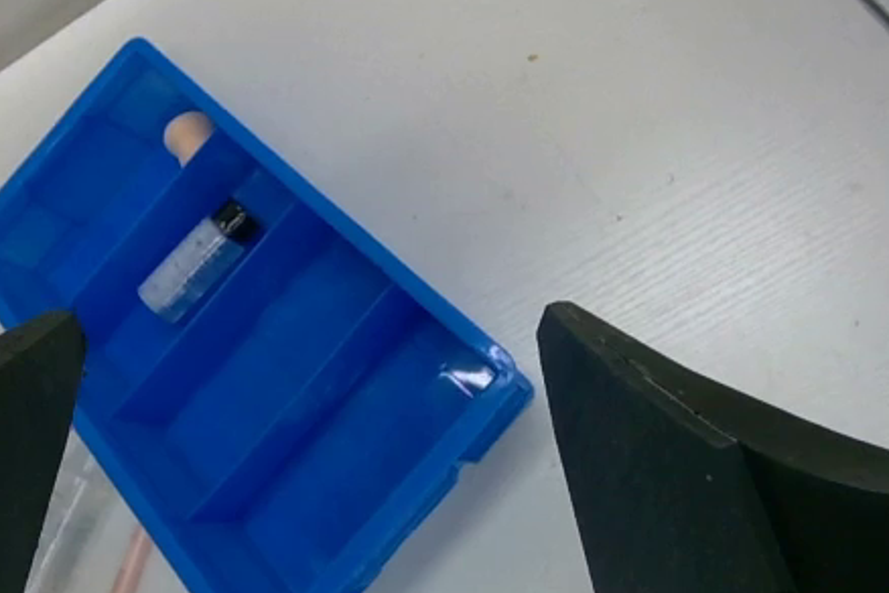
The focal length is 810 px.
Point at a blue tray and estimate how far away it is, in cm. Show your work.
Pixel: (281, 431)
Edge pixels: (108, 473), (338, 210)
Span in the image = √((338 - 108)² + (473 - 210)²) = 349 px
Physical span ≈ 19.3 cm
Distance = focal length × physical span / span in the image = 810 × 19.3 / 349 = 44.8 cm
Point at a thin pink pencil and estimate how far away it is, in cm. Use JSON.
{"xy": [137, 553], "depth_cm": 50.9}
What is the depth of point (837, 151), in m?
0.431
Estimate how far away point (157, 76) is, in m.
0.561
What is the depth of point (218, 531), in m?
0.458
